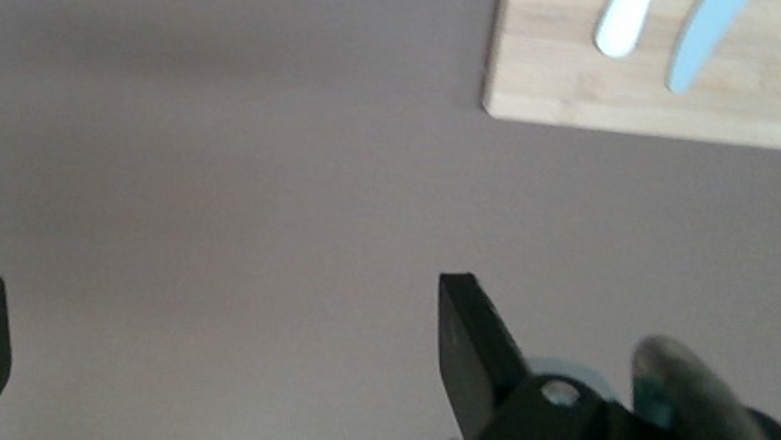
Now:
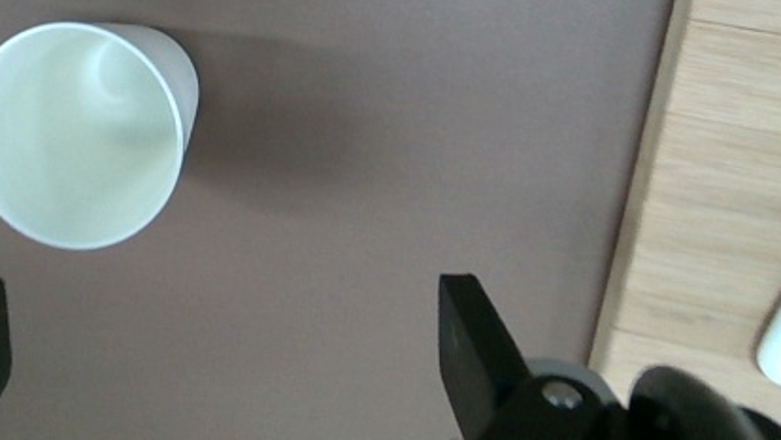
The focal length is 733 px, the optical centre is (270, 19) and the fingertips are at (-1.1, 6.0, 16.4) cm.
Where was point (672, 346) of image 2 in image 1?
[542, 40]
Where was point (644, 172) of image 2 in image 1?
out of view
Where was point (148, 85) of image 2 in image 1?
out of view
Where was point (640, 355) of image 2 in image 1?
[521, 46]
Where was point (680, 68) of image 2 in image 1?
out of view
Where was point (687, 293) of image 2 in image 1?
[550, 2]
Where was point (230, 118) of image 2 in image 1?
out of view
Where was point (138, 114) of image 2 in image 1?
out of view
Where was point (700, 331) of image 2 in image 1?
[559, 27]
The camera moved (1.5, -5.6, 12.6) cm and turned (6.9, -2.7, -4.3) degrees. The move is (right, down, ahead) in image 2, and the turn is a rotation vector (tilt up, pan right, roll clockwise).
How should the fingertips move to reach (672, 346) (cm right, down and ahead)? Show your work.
Match in image 1: (542, 40)
Lens distortion: small
Corrected for the turn = (542, 40) rotated by (-6.9, 2.7, 4.3) degrees = (580, 153)
Parallax in y = 153 − 346 = -193 px
Pixels from centre = 153 − 19 = 134 px
Depth = (focal length × move down − pixels from centre × move ahead) ÷ parallax = (733 × (-5.6) − 134 × 12.6) ÷ (-193) = (-4104.8 − 1688.4) ÷ (-193) = -5793.2 ÷ (-193) = 30.0 cm
Right of the camera ≈ 16.7 cm
Down from the camera ≈ 13.5 cm
Offset = (right, down, depth) − fingertips = (16.7, 13.5, 30.0) − (-1.1, 6.0, 16.4) = (17.8, 7.5, 13.6) cm
Between the fingers? no
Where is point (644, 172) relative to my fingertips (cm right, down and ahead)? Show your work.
Match in image 1: out of view, so can't triangulate
Estimated depth ≈ 29.0 cm
Right of the camera = (x − centre x) × depth ÷ focal length = (644 − 270) × 29.0 ÷ 733 = 14.8 cm
Down from the camera = (y − centre y) × depth ÷ focal length = (172 − 19) × 29.0 ÷ 733 = 6.1 cm
Offset = (right, down, depth) − fingertips = (14.8, 6.1, 29.0) − (-1.1, 6.0, 16.4) = (15.9, 0.1, 12.6) cm
Between the fingers? no
